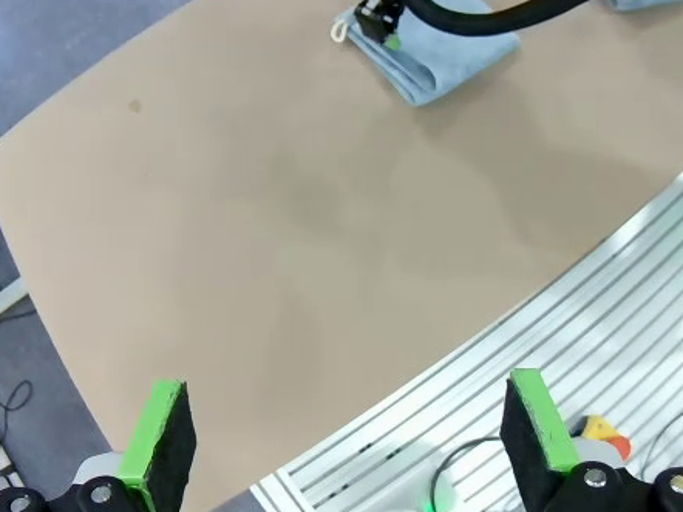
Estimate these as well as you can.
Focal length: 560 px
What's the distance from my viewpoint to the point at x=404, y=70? around 68.2 cm
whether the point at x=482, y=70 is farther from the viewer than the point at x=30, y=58 nope
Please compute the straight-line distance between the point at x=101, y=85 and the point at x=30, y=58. around 136.0 cm
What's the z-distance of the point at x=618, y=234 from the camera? around 79.2 cm
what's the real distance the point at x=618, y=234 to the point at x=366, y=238 around 41.5 cm
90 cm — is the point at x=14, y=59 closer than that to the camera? nope
